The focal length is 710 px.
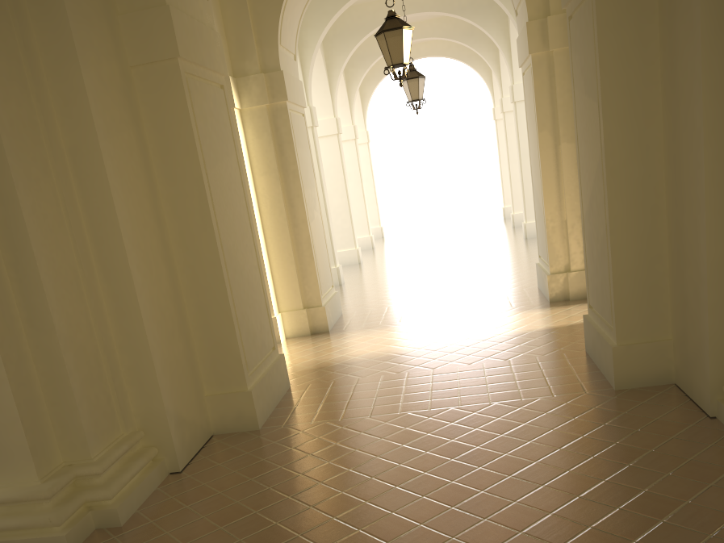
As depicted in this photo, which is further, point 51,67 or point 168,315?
point 168,315

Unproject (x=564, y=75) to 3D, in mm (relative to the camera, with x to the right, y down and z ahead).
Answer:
(2847, -2714, 10523)

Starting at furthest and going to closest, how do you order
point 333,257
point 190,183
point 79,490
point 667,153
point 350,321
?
point 333,257 > point 350,321 > point 190,183 > point 667,153 > point 79,490

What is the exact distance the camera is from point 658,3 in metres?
6.17

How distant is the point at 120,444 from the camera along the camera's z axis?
576cm

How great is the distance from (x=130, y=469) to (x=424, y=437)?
2.53 meters

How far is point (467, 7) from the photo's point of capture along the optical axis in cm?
1931

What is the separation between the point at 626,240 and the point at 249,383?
3.85m

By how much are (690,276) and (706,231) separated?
559 millimetres

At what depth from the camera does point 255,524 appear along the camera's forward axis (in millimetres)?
4923

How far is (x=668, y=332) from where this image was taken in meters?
6.52

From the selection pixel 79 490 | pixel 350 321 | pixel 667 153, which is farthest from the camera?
pixel 350 321

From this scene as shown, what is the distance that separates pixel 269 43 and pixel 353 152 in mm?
12942

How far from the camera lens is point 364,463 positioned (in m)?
5.76

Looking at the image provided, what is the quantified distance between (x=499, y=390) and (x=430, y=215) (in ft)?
97.1

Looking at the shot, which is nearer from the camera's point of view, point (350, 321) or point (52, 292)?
point (52, 292)

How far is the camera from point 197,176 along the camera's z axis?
6824mm

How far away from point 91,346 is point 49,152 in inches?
60.7

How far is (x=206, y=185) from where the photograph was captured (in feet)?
22.5

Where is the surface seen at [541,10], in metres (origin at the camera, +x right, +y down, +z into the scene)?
(2.50, -3.58, 10.54)

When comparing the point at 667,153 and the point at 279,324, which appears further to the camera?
the point at 279,324

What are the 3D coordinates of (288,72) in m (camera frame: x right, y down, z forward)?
(-1.15, -3.06, 11.61)

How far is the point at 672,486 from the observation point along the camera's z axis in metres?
4.55
